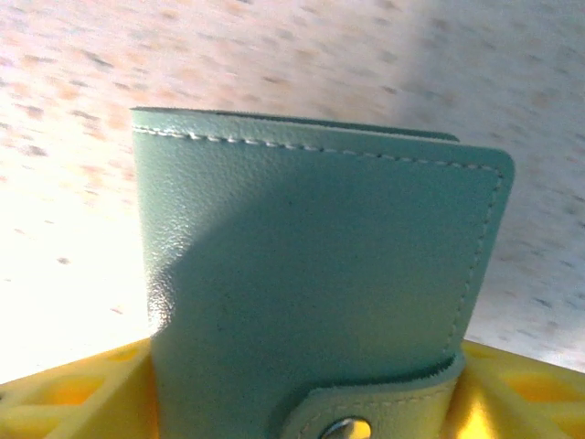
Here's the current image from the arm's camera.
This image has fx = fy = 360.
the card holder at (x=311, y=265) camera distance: 6.0 centimeters.
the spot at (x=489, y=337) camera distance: 11.8 centimeters.
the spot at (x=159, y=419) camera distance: 7.6 centimeters.
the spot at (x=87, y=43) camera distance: 10.1 centimeters.
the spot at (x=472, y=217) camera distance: 6.0 centimeters.
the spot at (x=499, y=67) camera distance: 9.6 centimeters.
